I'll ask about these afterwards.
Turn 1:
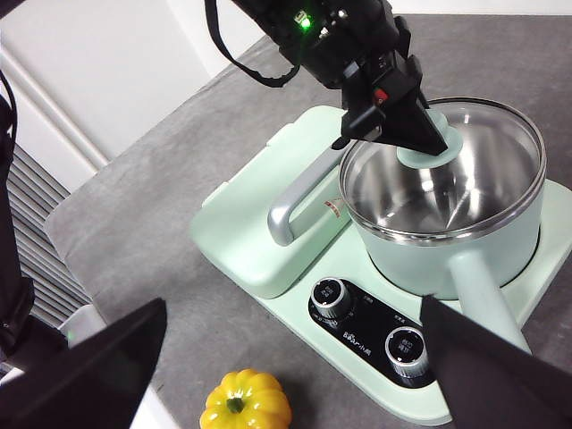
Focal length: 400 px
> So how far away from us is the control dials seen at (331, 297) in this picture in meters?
0.365 m
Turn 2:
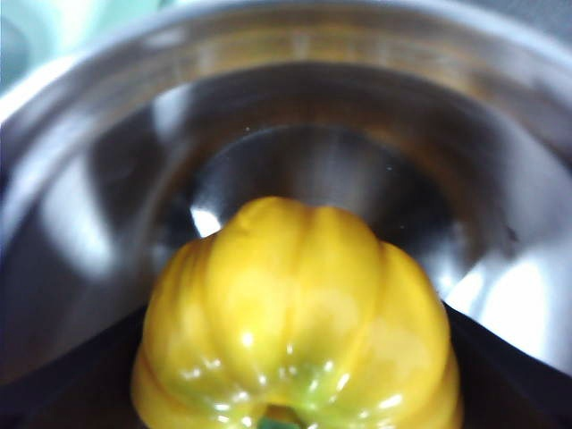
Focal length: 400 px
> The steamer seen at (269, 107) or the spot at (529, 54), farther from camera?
the steamer seen at (269, 107)
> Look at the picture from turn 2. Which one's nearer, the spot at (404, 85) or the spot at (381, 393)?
the spot at (381, 393)
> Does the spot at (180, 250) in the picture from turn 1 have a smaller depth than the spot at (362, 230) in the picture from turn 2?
no
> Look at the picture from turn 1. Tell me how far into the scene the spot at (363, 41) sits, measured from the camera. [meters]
0.261 m
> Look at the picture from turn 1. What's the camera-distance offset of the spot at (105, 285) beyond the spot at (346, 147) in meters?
0.201 m
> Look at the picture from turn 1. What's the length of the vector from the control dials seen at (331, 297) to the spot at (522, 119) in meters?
0.214 m
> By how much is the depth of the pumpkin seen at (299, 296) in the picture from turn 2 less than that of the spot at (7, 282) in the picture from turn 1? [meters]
0.394 m
